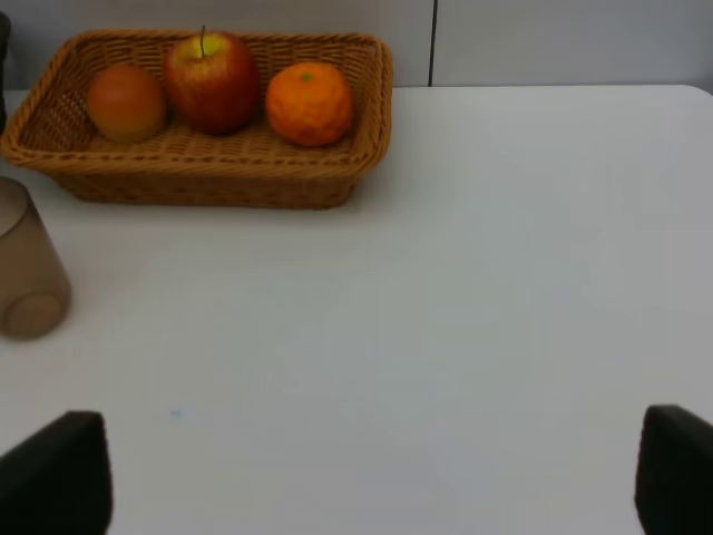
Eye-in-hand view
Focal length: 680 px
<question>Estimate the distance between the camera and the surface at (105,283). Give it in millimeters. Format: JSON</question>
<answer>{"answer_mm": 508}</answer>
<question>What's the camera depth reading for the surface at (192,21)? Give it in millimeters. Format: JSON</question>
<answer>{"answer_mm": 637}</answer>
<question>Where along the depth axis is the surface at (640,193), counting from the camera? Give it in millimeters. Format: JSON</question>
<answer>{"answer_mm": 582}</answer>
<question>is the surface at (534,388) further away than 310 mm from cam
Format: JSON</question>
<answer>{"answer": true}</answer>
